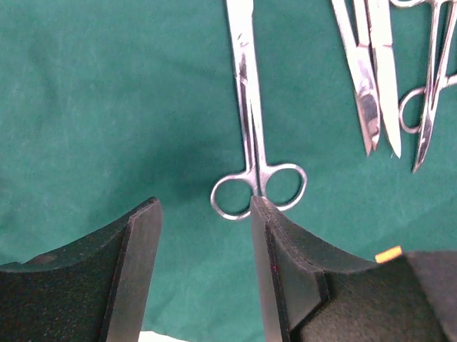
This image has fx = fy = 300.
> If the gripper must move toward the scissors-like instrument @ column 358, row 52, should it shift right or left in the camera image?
Right
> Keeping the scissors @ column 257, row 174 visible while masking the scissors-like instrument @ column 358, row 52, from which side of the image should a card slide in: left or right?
Right
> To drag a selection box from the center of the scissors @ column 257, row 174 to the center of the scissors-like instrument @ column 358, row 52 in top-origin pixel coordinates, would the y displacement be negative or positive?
Negative
